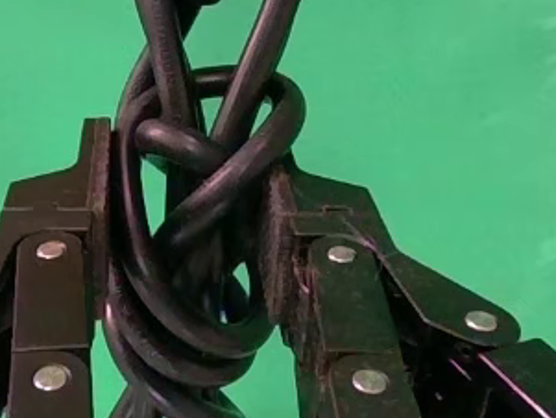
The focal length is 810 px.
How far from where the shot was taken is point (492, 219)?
0.372 m

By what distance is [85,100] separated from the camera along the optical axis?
1.300 feet

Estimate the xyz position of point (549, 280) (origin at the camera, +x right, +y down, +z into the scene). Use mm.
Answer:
(115, 30, 377)

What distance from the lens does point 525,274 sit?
37.8 centimetres

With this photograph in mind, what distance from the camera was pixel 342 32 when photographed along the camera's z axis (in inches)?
14.29

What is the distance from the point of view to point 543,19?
0.347 m

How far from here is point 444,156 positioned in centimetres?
36.8

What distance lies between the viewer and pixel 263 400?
0.416 m

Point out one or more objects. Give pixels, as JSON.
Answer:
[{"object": "knotted power cord", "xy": [209, 193]}]

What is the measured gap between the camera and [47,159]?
410mm
